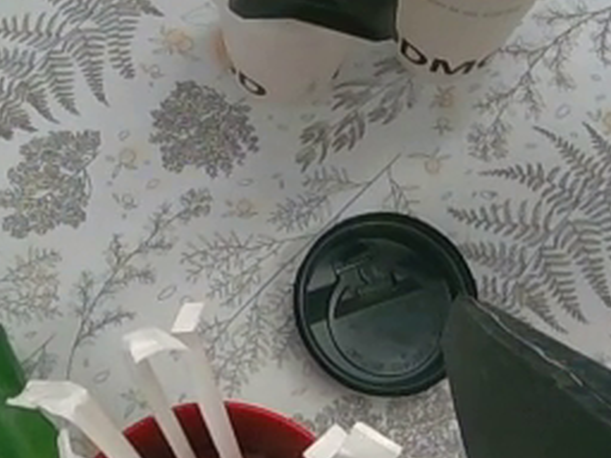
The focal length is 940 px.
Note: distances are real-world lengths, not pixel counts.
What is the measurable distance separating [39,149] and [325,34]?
18.1 centimetres

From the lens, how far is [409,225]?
0.49 metres

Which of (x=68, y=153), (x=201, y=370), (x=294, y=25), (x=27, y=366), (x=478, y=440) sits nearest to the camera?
(x=478, y=440)

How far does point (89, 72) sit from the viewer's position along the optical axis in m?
0.54

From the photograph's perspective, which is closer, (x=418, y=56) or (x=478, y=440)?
(x=478, y=440)

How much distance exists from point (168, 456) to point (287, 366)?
0.466 ft

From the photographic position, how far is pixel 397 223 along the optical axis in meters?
0.49

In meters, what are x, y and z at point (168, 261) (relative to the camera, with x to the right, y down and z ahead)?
(-0.075, 0.017, 0.503)

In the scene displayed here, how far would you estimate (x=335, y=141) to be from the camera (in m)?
0.53

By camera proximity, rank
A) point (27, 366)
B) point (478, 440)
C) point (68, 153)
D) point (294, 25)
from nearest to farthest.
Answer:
1. point (478, 440)
2. point (294, 25)
3. point (27, 366)
4. point (68, 153)

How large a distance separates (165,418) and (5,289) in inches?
8.29

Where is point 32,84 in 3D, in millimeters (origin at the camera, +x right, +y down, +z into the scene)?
(-160, -85, 533)

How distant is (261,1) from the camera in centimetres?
38.4

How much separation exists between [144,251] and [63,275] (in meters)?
0.05

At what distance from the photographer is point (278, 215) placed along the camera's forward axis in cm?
51.7

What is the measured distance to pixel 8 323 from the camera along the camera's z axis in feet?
1.59

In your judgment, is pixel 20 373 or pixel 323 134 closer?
pixel 20 373

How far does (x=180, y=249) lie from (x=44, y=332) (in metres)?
0.09

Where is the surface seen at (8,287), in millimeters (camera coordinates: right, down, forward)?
(-160, 32, 492)

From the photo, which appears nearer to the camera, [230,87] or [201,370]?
[201,370]

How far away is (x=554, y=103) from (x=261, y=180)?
174 millimetres

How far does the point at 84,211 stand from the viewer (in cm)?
51.0

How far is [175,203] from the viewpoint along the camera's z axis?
1.690 feet
